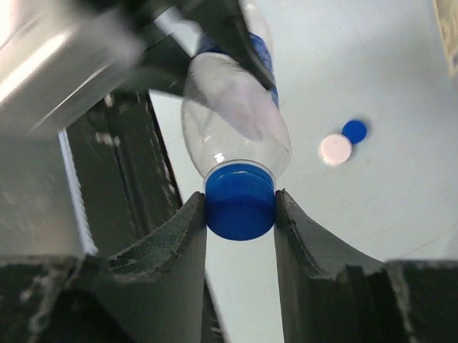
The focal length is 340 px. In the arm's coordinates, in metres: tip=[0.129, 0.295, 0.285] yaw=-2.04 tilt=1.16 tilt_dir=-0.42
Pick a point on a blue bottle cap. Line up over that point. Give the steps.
Blue bottle cap: at (241, 201)
Going straight down, the gripper lands at: (240, 196)
Offset right in the image ≈ 0.002 m
Offset up in the image ≈ -0.004 m
Image right, in the arm's axes = (cos(yaw), sin(yaw)) = (cos(-2.04), sin(-2.04)) = (-0.452, -0.892)
Image up, in the arm's axes = (-sin(yaw), cos(yaw)) = (0.892, -0.452)
Move = offset right × image right + offset up × image up = 0.002 × (-0.452, -0.892) + (-0.004) × (0.892, -0.452) = (-0.004, 0.000) m
Target = tip + move = (0.129, 0.295) + (-0.004, 0.000) = (0.125, 0.295) m
Length of the move = √((-0.004)² + 0.000²) = 0.004 m
Lined up before moving (within 0.02 m)? 0.004 < 0.02, so yes
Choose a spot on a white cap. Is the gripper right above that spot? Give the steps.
White cap: at (337, 148)
Going straight down, the gripper lands at: (240, 196)
Offset right in the image ≈ 0.092 m
Offset up in the image ≈ 0.102 m
Image right, in the arm's axes = (cos(yaw), sin(yaw)) = (cos(-2.04), sin(-2.04)) = (-0.452, -0.892)
Image up, in the arm's axes = (-sin(yaw), cos(yaw)) = (0.892, -0.452)
Move = offset right × image right + offset up × image up = 0.092 × (-0.452, -0.892) + 0.102 × (0.892, -0.452) = (0.049, -0.128) m
Target = tip + move = (0.129, 0.295) + (0.049, -0.128) = (0.178, 0.167) m
Length of the move = √(0.049² + (-0.128)²) = 0.137 m
Lined up (within 0.02 m)? 0.137 ≥ 0.02, so no
